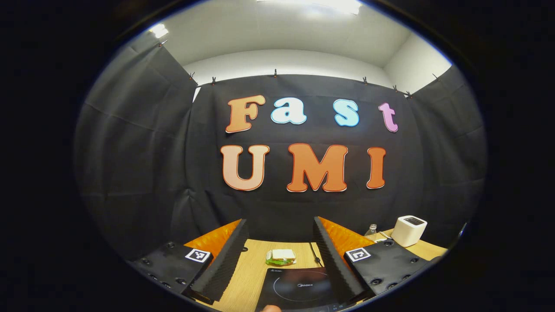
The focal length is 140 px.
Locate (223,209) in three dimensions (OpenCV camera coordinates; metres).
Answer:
(-0.362, 0.406, 0.833)

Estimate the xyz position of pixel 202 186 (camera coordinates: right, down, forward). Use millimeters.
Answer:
(-534, 243, 880)

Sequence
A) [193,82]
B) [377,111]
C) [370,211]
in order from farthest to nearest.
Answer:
[193,82] → [377,111] → [370,211]

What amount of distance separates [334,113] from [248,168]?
2.405 ft

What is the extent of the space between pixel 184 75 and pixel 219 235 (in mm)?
1376

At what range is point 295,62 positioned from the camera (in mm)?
1145

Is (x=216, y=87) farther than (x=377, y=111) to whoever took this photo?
Yes

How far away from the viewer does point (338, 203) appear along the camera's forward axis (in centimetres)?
77.6

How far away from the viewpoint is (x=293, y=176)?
32.11 inches

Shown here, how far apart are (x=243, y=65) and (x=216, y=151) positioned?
3.745ft

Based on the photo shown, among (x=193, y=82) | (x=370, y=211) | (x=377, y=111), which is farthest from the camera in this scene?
(x=193, y=82)

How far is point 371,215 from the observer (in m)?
0.72

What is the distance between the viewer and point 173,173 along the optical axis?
76.6 cm

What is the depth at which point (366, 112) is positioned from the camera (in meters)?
0.85

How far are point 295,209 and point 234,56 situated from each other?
199.0 centimetres

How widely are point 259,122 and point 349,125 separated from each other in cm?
62.6

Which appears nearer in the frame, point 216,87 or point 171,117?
point 171,117

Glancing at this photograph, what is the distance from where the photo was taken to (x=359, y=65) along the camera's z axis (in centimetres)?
109.4

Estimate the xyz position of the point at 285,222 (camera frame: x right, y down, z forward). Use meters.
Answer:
(0.056, 0.470, 0.786)

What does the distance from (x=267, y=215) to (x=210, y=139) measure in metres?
0.74

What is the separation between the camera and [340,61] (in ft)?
3.65

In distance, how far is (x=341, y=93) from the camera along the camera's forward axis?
0.91 meters
